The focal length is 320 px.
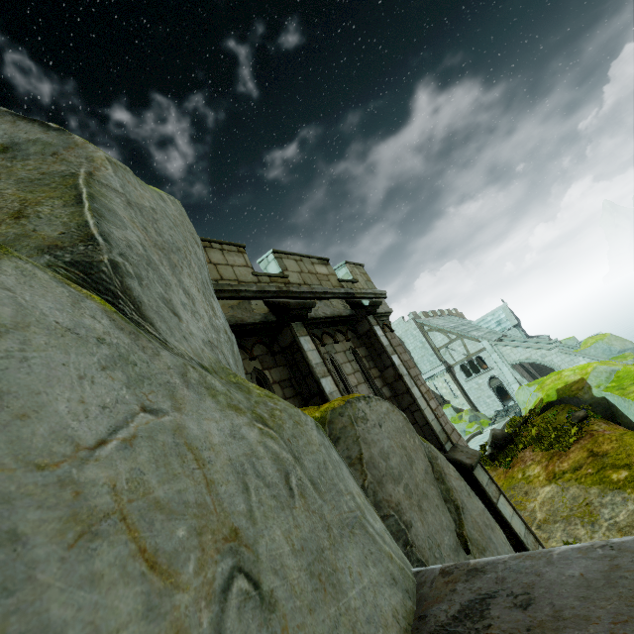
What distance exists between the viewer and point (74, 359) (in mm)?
1127

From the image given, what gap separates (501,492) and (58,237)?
9.17 m

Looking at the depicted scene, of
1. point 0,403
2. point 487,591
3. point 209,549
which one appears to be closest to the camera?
point 0,403

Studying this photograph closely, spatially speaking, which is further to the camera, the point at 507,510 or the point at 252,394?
the point at 507,510

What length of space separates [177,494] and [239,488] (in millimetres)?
309

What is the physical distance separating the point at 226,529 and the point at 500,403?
39.1m

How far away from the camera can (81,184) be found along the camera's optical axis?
7.04 ft

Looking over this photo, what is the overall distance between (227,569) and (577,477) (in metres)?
14.9

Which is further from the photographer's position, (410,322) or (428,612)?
(410,322)

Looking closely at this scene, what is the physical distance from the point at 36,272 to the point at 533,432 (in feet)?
60.7

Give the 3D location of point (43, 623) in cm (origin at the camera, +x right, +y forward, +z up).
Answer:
(-55, 64, -62)

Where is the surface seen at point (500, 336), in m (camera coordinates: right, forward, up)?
(21.76, 37.53, -2.29)

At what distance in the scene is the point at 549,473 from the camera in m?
12.6

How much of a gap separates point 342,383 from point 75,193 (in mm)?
5941

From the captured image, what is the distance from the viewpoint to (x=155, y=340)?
1627mm

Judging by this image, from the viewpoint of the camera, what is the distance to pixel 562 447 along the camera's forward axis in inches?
501

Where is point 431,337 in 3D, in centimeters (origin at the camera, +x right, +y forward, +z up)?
(1369, 3794, -243)

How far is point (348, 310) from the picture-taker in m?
8.74

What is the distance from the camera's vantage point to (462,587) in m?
1.69

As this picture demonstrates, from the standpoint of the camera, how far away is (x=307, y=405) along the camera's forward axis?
6.01m

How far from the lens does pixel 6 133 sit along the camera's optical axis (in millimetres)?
2494

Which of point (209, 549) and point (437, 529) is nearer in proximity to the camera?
point (209, 549)

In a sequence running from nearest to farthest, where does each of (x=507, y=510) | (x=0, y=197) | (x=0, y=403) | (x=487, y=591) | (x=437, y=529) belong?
(x=0, y=403) → (x=487, y=591) → (x=0, y=197) → (x=437, y=529) → (x=507, y=510)
